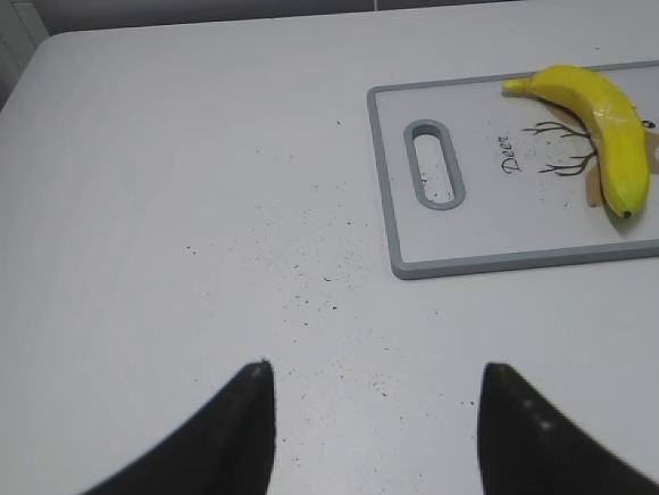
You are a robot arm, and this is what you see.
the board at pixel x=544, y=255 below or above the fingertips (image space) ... Above.
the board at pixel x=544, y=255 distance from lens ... 0.404 meters.
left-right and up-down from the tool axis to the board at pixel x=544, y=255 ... Right 0.125 meters, down 0.069 meters.
